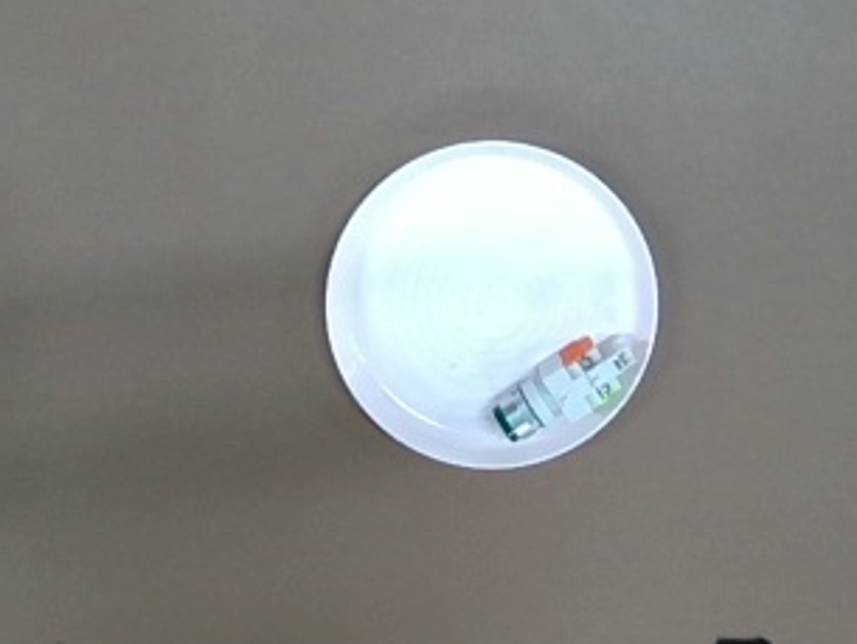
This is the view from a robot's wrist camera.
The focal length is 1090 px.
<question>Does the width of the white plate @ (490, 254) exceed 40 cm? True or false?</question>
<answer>false</answer>
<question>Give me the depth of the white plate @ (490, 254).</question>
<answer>About 0.613 m.</answer>
